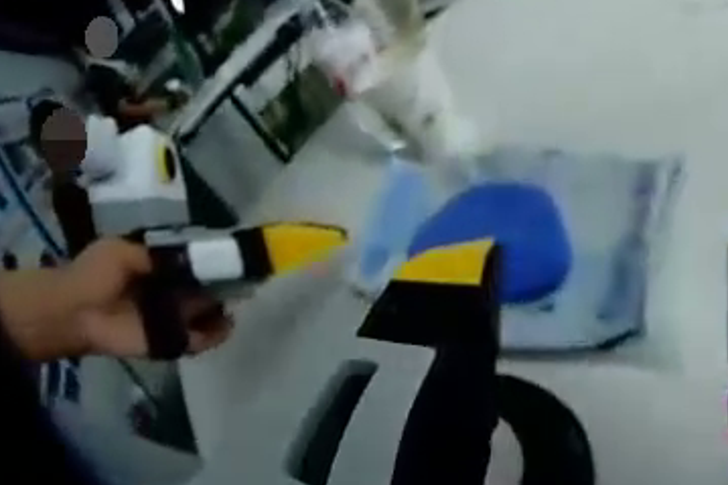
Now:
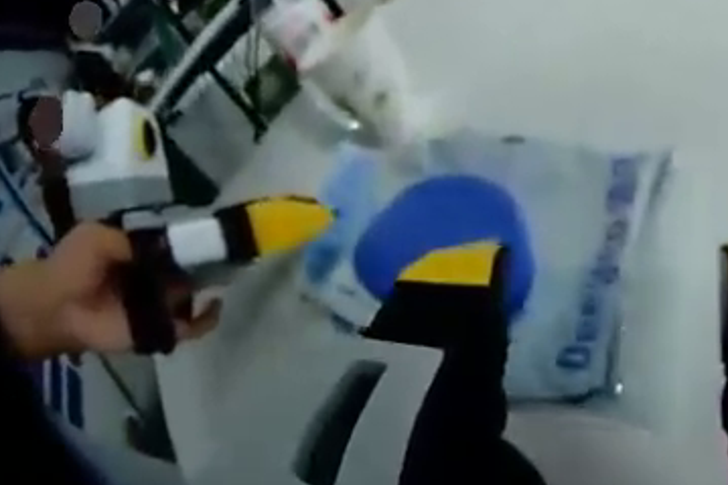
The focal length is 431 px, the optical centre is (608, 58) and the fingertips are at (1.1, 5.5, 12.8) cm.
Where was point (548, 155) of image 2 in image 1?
[581, 163]
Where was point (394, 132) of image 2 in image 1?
[438, 149]
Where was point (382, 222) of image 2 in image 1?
[434, 223]
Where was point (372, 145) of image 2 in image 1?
[418, 160]
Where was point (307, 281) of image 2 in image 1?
[360, 278]
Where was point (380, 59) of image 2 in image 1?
[427, 86]
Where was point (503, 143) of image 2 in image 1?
[542, 155]
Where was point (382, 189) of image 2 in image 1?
[432, 197]
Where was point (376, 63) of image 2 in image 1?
[423, 89]
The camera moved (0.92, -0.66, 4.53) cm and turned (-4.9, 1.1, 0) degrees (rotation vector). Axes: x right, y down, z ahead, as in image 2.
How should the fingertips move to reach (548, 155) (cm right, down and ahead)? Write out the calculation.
Same point in image 1: (581, 163)
Lens distortion: small
Corrected for the turn = (581, 163) rotated by (4.9, -1.1, 0) degrees = (573, 125)
Shift in y = 125 - 155 = -30 px
Pixels from centre = 125 - 58 = 67 px
Depth = (focal length * move down - pixels from centre * move ahead) / shift = (431 * (-0.66) - 67 * 4.53) / (-30) = (-284.46 - 303.51) / (-30) = -587.97 / (-30) = 19.6 cm
Right of the camera = (x - centre x) * depth / focal length = (548 - 608) * 19.6 / 431 = -2.7 cm
Down from the camera = (y - centre y) * depth / focal length = (155 - 58) * 19.6 / 431 = 4.4 cm
Offset = (right, down, depth) - fingertips = (-2.7, 4.4, 19.6) - (1.1, 5.5, 12.8) = (-3.8, -1.1, 6.8) cm
Between the fingers? no
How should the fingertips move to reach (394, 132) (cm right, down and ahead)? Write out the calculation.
Same point in image 1: (438, 149)
Lens distortion: too large to triangulate
Depth ≈ 26.6 cm
Right of the camera ≈ -14.7 cm
Down from the camera ≈ 5.1 cm
Offset = (right, down, depth) - fingertips = (-14.7, 5.1, 26.6) - (1.1, 5.5, 12.8) = (-15.8, -0.4, 13.8) cm
Between the fingers? no
